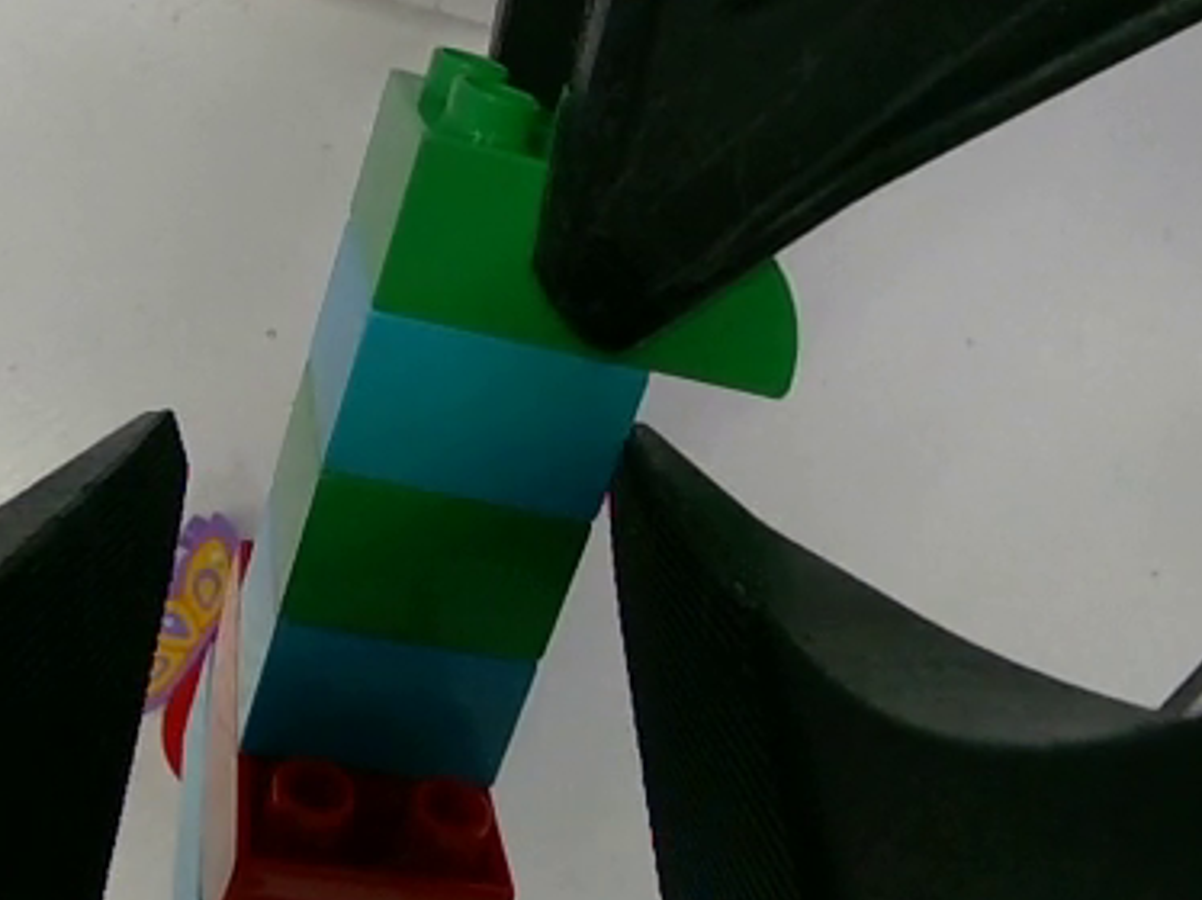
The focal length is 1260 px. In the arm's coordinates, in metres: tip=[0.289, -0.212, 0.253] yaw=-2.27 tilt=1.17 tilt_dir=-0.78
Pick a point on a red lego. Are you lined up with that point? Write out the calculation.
Red lego: pixel (310, 846)
Going straight down, the gripper lands at: (389, 443)
Error right in the picture ≈ -0.007 m
Error up in the picture ≈ -0.044 m
Picture right, in the arm's axes = (cos(yaw), sin(yaw)) = (cos(-2.27), sin(-2.27)) = (-0.644, -0.765)
Picture up, in the arm's axes = (-sin(yaw), cos(yaw)) = (0.765, -0.644)
Move = error right * picture right + error up * picture up = -0.007 * (-0.644, -0.765) + (-0.044) * (0.765, -0.644) = (-0.029, 0.034) m
Target = tip + move = (0.289, -0.212) + (-0.029, 0.034) = (0.260, -0.178) m
Length of the move = sqrt((-0.029)^2 + 0.034^2) = 0.045 m
Lined up (within 0.02 m)? 0.045 >= 0.02, so no
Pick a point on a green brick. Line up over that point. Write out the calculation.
Green brick: pixel (448, 204)
Going straight down, the gripper lands at: (389, 443)
Error right in the picture ≈ 0.000 m
Error up in the picture ≈ 0.018 m
Picture right, in the arm's axes = (cos(yaw), sin(yaw)) = (cos(-2.27), sin(-2.27)) = (-0.644, -0.765)
Picture up, in the arm's axes = (-sin(yaw), cos(yaw)) = (0.765, -0.644)
Move = error right * picture right + error up * picture up = 0.000 * (-0.644, -0.765) + 0.018 * (0.765, -0.644) = (0.014, -0.012) m
Target = tip + move = (0.289, -0.212) + (0.014, -0.012) = (0.303, -0.224) m
Length of the move = sqrt(0.014^2 + (-0.012)^2) = 0.018 m
Lined up to begin with (within 0.02 m)? 0.018 < 0.02, so yes
